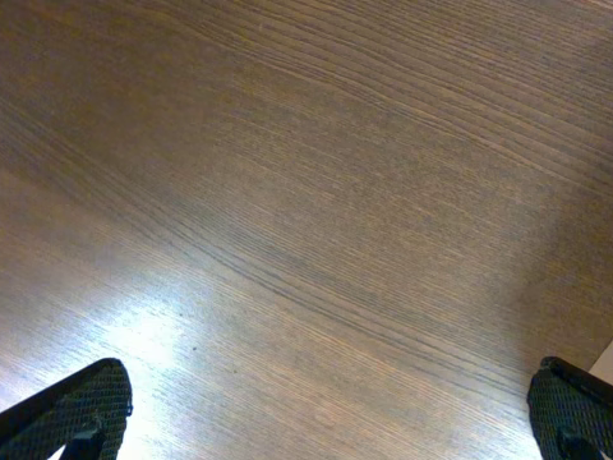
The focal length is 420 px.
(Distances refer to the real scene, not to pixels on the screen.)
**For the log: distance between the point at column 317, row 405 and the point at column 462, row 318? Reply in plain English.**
The 3D distance between the point at column 317, row 405 and the point at column 462, row 318 comes to 14.2 centimetres.

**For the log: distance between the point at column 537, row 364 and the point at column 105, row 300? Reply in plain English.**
The 3D distance between the point at column 537, row 364 and the point at column 105, row 300 comes to 36.9 centimetres.

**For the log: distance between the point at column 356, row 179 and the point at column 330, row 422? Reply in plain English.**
The 3D distance between the point at column 356, row 179 and the point at column 330, row 422 comes to 20.3 centimetres.

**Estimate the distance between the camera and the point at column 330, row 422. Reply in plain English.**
The distance from the camera to the point at column 330, row 422 comes out to 34.5 centimetres.

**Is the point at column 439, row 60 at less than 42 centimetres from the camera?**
yes

